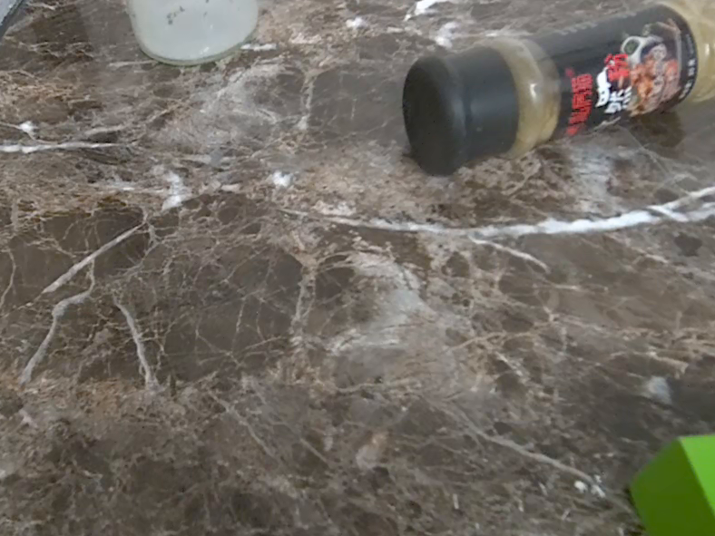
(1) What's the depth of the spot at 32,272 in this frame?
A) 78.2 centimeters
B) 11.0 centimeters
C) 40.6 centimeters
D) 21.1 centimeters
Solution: D
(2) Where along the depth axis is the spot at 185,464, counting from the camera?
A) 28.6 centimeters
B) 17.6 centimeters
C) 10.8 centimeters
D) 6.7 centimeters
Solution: B
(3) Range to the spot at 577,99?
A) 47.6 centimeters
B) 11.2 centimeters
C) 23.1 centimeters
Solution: C
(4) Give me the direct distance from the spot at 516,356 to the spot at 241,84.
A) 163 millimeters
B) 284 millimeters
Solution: A
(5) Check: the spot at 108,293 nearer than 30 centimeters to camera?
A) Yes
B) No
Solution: A
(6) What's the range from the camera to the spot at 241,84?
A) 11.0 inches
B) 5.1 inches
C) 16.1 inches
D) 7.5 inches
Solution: A
